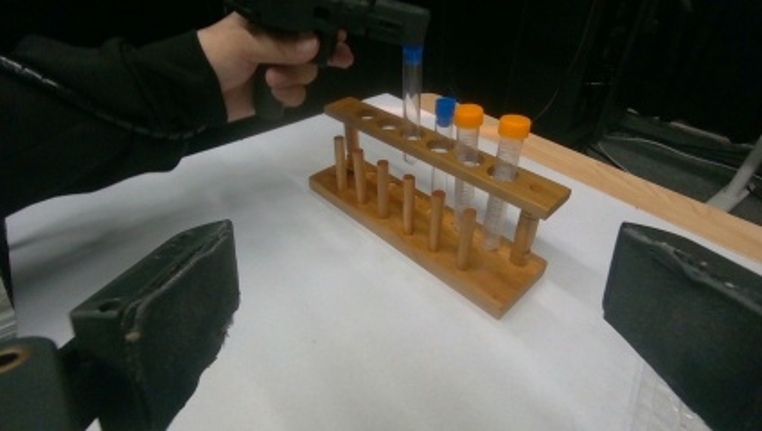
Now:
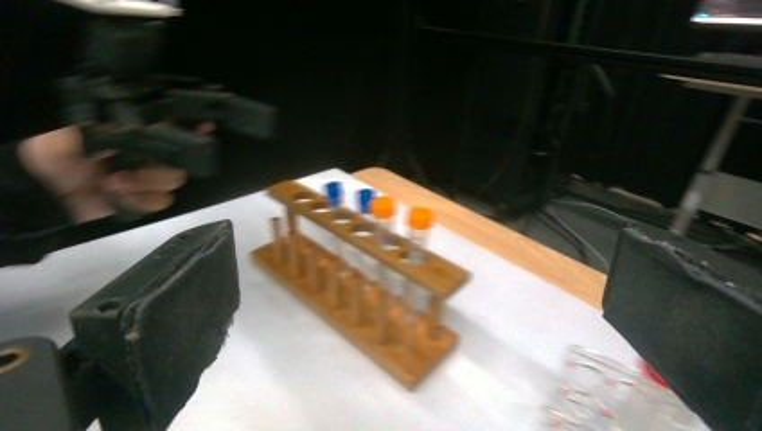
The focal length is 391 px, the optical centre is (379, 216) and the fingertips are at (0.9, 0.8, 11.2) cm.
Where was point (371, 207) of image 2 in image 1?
[452, 116]
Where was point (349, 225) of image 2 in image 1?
[422, 141]
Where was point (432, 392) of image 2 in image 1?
[522, 319]
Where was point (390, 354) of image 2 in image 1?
[474, 280]
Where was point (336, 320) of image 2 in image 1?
[409, 246]
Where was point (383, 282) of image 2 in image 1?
[460, 206]
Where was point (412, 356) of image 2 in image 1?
[498, 281]
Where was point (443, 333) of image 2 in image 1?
[530, 258]
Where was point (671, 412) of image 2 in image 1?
out of view
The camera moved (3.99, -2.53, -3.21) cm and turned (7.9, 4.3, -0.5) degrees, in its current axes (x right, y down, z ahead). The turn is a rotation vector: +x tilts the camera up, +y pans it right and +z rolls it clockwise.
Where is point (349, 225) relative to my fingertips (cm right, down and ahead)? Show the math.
Match in image 1: (422, 141)
Lens distortion: small
Without the rotation = (422, 141) rotated by (-7.9, -4.3, 0.5) degrees = (392, 196)
Disparity in x = 392 - 349 = 43 px
Pixels from centre = 392 - 379 = 13 px
Depth = (focal length * move right - pixels from centre * move ahead) / disparity = (391 * 3.99 - 13 * (-3.21)) / 43 = (1560.09 - (-41.73)) / 43 = 1601.82 / 43 = 37.3 cm
Right of the camera = (x - centre x) * depth / focal length = (349 - 379) * 37.3 / 391 = -2.9 cm
Down from the camera = (y - centre y) * depth / focal length = (225 - 216) * 37.3 / 391 = 0.9 cm
From the fingertips = (right, down, depth) - fingertips = (-2.9, 0.9, 37.3) - (0.9, 0.8, 11.2) = (-3.8, 0.1, 26.1) cm
Between the fingers? no
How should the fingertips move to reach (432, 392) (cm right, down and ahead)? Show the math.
Match in image 1: (522, 319)
Lens distortion: small
Without the rotation = (522, 319) rotated by (-7.9, -4.3, 0.5) degrees = (494, 377)
Disparity in x = 494 - 432 = 62 px
Pixels from centre = 494 - 379 = 115 px
Depth = (focal length * move right - pixels from centre * move ahead) / disparity = (391 * 3.99 - 115 * (-3.21)) / 62 = (1560.09 - (-369.15)) / 62 = 1929.24 / 62 = 31.1 cm
Right of the camera = (x - centre x) * depth / focal length = (432 - 379) * 31.1 / 391 = 4.2 cm
Down from the camera = (y - centre y) * depth / focal length = (392 - 216) * 31.1 / 391 = 14.0 cm
From the fingertips = (right, down, depth) - fingertips = (4.2, 14.0, 31.1) - (0.9, 0.8, 11.2) = (3.3, 13.2, 19.9) cm
Between the fingers? no
